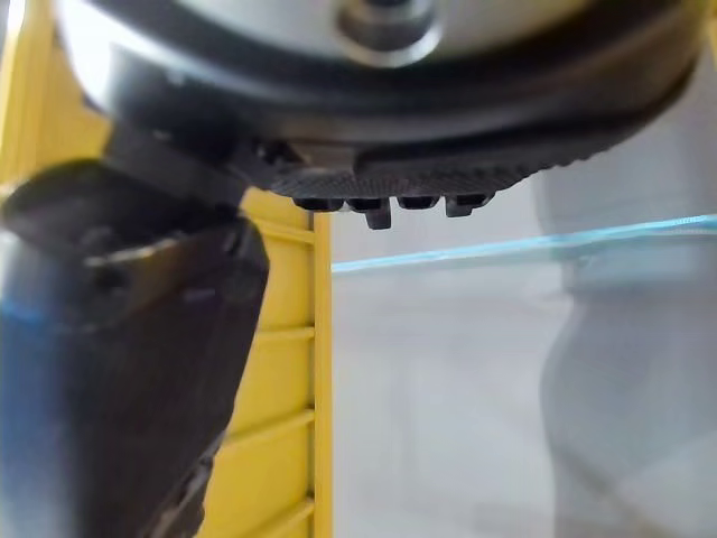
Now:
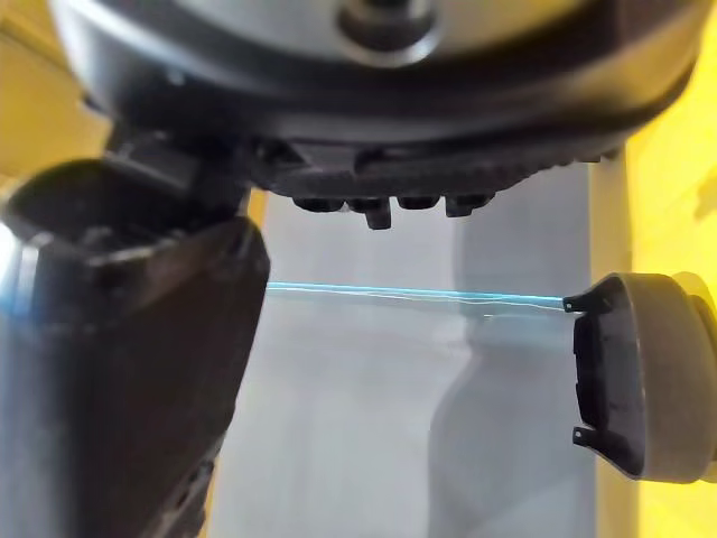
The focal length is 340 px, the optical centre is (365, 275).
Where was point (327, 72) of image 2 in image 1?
on the gripper
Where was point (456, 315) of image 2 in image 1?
[549, 263]
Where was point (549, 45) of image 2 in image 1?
on the gripper
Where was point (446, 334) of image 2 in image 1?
[540, 286]
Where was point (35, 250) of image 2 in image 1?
moved
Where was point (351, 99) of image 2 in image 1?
on the gripper
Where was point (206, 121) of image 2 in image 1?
on the gripper
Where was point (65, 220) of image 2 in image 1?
on the gripper
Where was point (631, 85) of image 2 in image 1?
moved
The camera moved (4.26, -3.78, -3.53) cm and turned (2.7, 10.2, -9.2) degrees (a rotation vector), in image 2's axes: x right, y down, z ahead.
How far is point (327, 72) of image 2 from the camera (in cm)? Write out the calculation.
Same point in image 1: it moves with the camera, so can't triangulate
Depth by eye ≈ 4.0 cm
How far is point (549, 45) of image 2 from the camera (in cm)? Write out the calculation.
Same point in image 1: it moves with the camera, so can't triangulate
Depth by eye ≈ 3.9 cm
